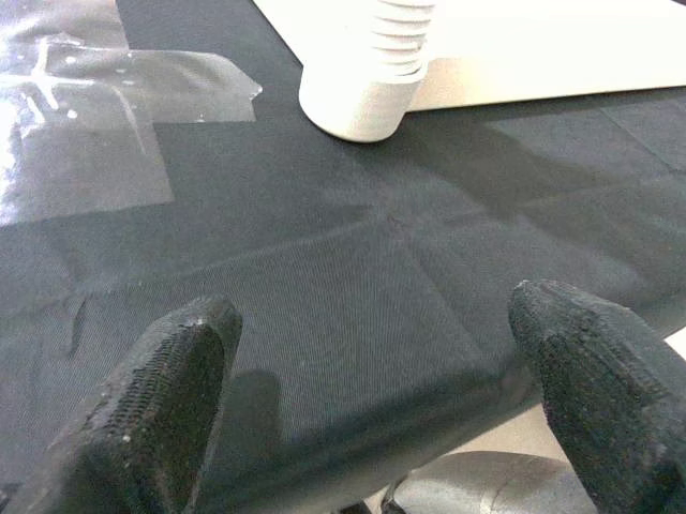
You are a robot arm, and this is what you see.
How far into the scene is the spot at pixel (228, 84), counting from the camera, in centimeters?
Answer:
22.4 cm
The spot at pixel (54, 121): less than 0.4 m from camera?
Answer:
Yes
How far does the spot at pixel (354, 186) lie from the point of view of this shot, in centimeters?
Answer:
20.4 cm
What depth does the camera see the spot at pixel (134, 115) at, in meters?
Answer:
0.193 m
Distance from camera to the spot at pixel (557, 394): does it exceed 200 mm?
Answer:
No
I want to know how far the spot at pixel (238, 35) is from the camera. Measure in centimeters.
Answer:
25.9 cm
